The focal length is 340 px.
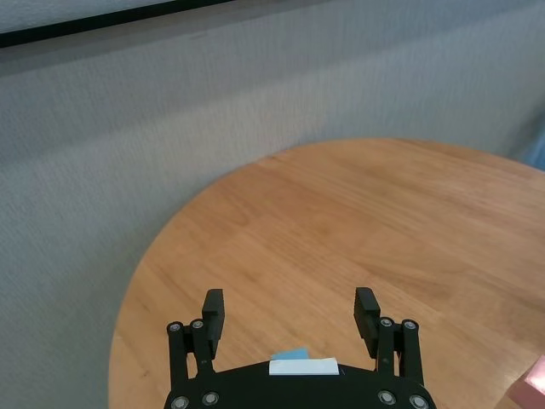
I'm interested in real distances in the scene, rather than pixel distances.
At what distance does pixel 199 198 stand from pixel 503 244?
39.4 cm

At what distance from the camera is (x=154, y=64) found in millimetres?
404

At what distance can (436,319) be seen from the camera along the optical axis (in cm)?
31.4

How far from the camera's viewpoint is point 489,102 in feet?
2.830

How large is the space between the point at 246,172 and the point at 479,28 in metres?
0.587

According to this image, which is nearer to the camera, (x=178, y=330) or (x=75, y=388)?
(x=178, y=330)

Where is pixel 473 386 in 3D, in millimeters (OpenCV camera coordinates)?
(166, 144, 267)

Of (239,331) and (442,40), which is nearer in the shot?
(239,331)

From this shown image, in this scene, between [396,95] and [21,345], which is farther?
[396,95]

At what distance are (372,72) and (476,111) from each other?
1.406ft

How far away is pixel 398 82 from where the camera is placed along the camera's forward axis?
0.642 m

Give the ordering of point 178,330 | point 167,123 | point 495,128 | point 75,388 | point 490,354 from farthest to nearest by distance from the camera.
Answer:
point 495,128 > point 75,388 > point 167,123 > point 490,354 > point 178,330

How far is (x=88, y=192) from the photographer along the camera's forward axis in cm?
44.4

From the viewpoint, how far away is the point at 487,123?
0.915m

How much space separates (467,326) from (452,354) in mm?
35

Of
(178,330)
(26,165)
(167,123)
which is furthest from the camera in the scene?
(167,123)

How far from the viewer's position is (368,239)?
40.1 cm

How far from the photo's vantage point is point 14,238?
0.424 meters

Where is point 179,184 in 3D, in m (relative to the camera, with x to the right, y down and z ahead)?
(-0.137, -0.036, 0.512)

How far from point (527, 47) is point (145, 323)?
104.1 cm

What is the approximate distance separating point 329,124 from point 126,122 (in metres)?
0.348

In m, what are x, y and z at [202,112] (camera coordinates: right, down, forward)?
(-0.093, -0.134, 0.470)

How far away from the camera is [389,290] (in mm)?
345
